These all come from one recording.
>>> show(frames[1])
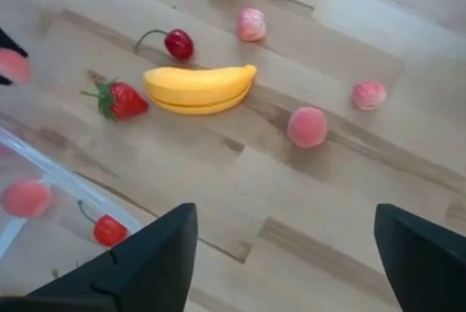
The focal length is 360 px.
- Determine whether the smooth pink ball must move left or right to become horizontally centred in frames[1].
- left
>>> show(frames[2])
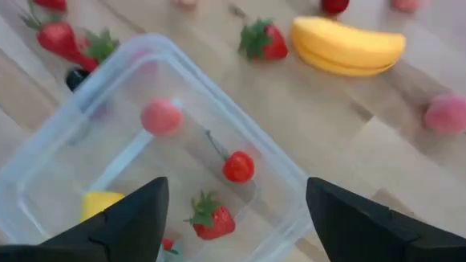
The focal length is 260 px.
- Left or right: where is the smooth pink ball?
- right
